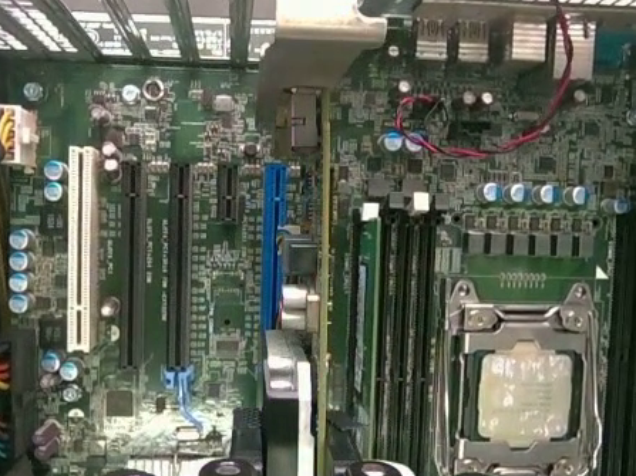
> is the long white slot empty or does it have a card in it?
Empty.
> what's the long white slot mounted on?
The green motherboard.
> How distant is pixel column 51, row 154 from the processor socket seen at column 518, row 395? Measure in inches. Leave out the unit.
9.2
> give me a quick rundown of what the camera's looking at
It's a view down into an open computer with a green motherboard filling most of the frame. There are white, black and blue expansion slots on the left, an expansion card standing edge-on near the middle, and memory slots and a processor in a metal frame on the right. The tips of the gripper show at the bottom edge.
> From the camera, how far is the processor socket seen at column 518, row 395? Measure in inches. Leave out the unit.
10.3
